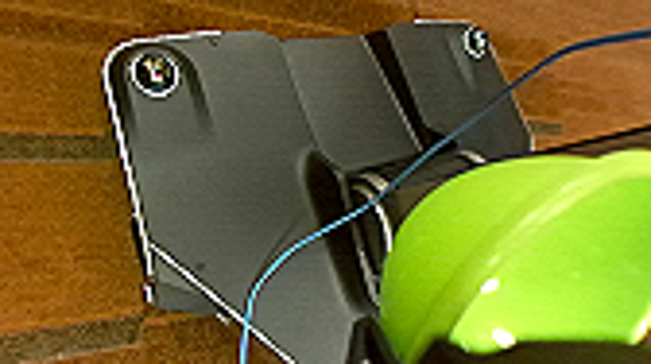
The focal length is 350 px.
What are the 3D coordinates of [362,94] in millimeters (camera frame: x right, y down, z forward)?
(60, -143, 576)

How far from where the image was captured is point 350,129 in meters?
0.54

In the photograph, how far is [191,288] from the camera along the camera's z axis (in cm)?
38.9

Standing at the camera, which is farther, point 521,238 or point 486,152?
point 486,152

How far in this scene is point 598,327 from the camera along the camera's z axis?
14.1 cm

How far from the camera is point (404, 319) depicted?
0.364ft

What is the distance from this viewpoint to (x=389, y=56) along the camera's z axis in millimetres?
590

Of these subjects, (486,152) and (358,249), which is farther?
(486,152)

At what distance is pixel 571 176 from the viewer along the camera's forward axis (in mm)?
97

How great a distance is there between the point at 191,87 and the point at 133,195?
0.496 feet

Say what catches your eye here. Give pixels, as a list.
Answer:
- green bowl (521, 257)

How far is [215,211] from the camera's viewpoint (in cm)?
40.8

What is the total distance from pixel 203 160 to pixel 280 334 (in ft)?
0.73

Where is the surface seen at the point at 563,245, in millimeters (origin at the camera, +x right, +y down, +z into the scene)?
(98, 26, 145)

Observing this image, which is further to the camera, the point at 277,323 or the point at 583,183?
the point at 277,323

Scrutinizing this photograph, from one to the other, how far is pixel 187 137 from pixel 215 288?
180 mm

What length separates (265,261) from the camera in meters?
0.41

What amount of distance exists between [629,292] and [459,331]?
67mm
